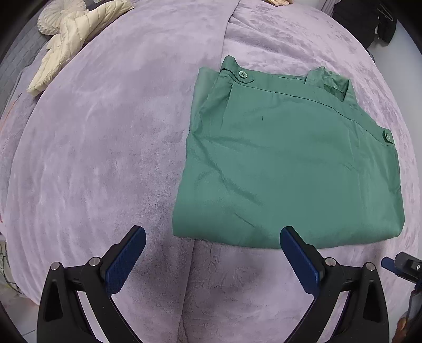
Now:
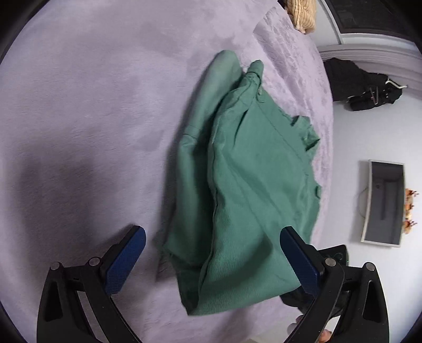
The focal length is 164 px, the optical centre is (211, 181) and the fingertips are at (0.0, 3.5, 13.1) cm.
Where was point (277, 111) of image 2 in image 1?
[278, 79]
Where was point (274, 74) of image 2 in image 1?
[264, 54]
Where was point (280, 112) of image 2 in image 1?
[284, 78]
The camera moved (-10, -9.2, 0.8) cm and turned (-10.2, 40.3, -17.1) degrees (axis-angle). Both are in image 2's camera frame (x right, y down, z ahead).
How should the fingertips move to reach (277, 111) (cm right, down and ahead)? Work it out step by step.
Match in image 1: (278, 79)
Lens distortion: too large to triangulate
Estimated depth ≈ 21.5 cm
Right of the camera ≈ 9.9 cm
Down from the camera ≈ -10.5 cm
Offset = (right, down, depth) - fingertips = (9.9, -10.5, 21.5) - (0.0, 3.5, 13.1) = (9.9, -14.0, 8.4) cm
Would the fingertips close on that exact spot? no
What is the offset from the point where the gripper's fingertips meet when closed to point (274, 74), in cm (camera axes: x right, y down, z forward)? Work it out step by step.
Match in image 1: (264, 54)
Lens distortion: too large to triangulate
Estimated depth ≈ 22.4 cm
Right of the camera ≈ 11.0 cm
Down from the camera ≈ -18.7 cm
Offset = (right, down, depth) - fingertips = (11.0, -18.7, 22.4) - (0.0, 3.5, 13.1) = (11.0, -22.2, 9.3) cm
Would the fingertips close on that exact spot? no
